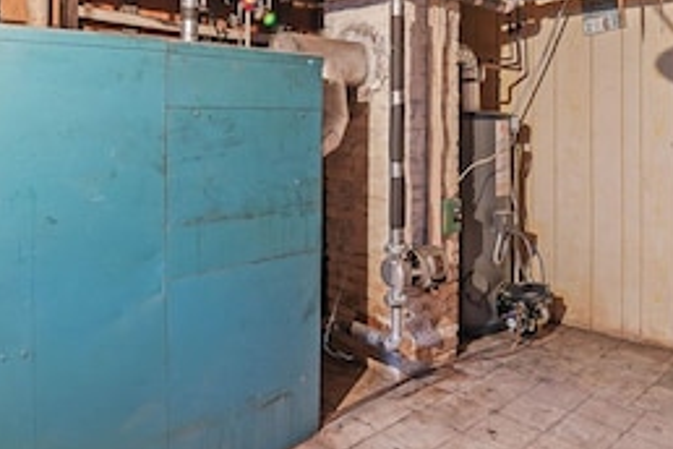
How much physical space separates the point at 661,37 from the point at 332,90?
2172 millimetres

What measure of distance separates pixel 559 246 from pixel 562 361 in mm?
884

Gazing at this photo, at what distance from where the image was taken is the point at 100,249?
2.04m

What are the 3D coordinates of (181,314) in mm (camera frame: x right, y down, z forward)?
(-559, 291, 2283)

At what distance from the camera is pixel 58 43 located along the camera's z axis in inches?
71.7

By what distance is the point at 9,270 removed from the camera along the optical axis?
6.20ft

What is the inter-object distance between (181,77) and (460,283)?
243 centimetres

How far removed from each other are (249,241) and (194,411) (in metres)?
0.64

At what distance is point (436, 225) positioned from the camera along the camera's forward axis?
341cm

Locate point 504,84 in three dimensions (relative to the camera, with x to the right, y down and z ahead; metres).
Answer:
(1.31, -1.10, 4.20)

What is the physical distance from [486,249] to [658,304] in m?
1.11

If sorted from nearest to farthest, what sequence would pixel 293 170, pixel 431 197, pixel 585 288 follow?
pixel 293 170, pixel 431 197, pixel 585 288

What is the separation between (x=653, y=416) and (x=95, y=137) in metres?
2.81

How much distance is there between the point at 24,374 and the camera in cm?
198

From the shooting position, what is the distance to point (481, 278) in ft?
12.8

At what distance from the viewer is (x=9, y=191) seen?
1846mm

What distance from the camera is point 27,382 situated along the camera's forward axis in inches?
78.4

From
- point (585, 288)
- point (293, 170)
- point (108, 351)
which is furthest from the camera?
point (585, 288)

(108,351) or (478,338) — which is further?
(478,338)

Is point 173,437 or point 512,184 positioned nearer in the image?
point 173,437

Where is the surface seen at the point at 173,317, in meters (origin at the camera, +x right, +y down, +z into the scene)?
(-0.58, 0.30, 2.26)

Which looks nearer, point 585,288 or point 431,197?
point 431,197

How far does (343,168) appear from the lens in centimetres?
355
